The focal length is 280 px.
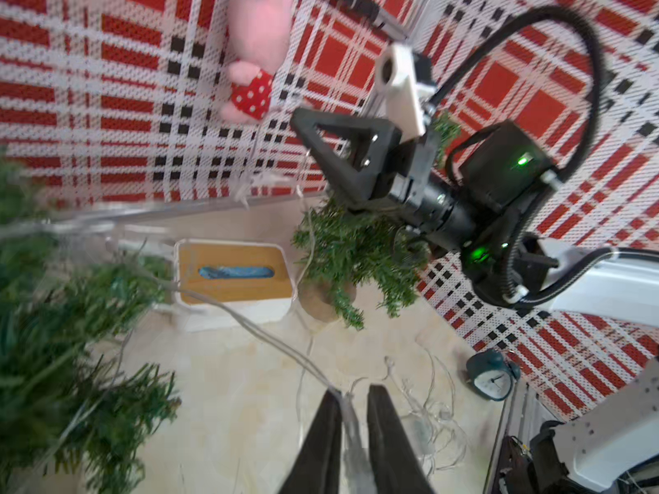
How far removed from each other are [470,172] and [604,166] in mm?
509

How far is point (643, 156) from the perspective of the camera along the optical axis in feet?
1.55

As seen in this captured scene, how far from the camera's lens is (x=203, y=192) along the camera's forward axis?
2.182 feet

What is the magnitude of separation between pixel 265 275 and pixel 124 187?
0.32 meters

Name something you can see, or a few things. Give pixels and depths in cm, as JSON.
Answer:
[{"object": "clock", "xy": [491, 377], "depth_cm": 56.9}]

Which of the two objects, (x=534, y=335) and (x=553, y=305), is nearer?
(x=553, y=305)

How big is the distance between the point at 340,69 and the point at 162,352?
25.13 inches

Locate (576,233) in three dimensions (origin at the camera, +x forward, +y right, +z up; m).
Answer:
(0.563, 0.541, 0.027)

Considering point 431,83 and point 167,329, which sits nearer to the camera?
point 431,83

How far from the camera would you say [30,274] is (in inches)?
5.53

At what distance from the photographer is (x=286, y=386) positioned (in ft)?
1.43

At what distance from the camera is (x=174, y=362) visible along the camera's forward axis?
397 millimetres

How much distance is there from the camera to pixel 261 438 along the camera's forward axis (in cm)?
37.7

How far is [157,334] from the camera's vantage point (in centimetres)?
41.3

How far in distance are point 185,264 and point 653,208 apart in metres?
0.84

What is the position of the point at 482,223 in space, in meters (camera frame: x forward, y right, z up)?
(0.261, 0.152, 0.021)

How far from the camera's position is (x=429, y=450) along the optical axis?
45.0 centimetres

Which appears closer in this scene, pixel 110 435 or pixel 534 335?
pixel 110 435
